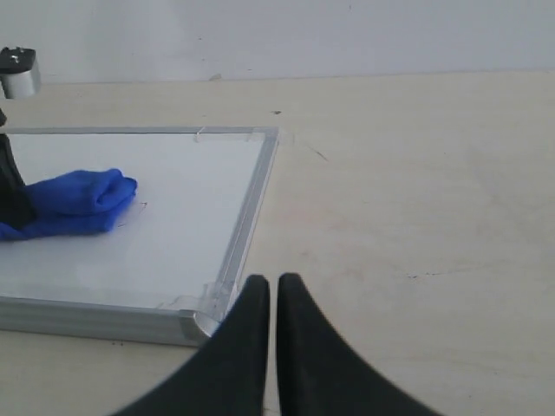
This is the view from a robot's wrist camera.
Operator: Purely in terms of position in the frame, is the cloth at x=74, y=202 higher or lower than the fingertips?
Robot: higher
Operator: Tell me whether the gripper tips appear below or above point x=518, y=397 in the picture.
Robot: above
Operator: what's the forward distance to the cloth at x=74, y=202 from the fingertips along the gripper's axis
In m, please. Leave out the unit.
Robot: 0.245
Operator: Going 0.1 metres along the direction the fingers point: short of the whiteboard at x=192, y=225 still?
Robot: yes
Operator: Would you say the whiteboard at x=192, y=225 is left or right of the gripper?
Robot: left
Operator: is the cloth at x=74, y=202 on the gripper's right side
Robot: no
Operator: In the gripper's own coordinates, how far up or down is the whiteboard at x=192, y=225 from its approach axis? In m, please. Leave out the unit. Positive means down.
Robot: 0.091
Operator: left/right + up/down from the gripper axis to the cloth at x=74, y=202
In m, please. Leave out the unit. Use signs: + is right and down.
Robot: [-0.171, 0.067]
